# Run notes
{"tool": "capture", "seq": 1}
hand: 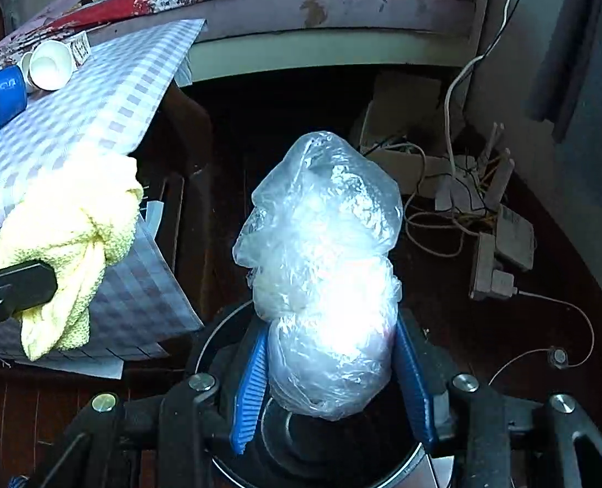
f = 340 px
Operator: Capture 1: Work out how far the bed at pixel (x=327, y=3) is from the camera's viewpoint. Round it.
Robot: That's 61 centimetres.
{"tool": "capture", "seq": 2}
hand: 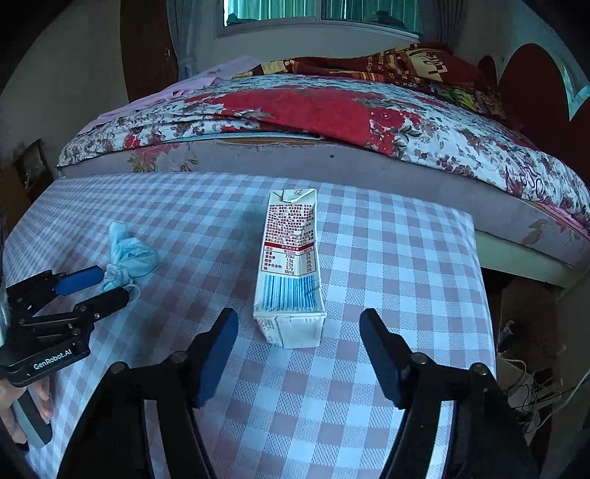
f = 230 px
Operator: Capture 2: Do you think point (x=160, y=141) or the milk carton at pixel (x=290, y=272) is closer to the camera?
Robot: Going with the milk carton at pixel (x=290, y=272).
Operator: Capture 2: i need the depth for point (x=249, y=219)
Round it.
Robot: It's about 23 centimetres away.
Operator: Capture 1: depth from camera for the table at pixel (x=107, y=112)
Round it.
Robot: 25 centimetres or so.
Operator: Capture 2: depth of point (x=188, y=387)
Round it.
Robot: Estimated at 6 centimetres.
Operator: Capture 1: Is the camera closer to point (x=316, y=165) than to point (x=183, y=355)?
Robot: yes
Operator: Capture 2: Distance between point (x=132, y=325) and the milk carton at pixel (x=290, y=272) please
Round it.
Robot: Roughly 15 centimetres in a straight line.
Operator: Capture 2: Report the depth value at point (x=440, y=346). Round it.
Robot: 13 centimetres from the camera.
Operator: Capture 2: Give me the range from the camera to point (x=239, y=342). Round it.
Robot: It's 15 centimetres away.
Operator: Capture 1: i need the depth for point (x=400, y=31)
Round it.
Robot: Around 68 centimetres.
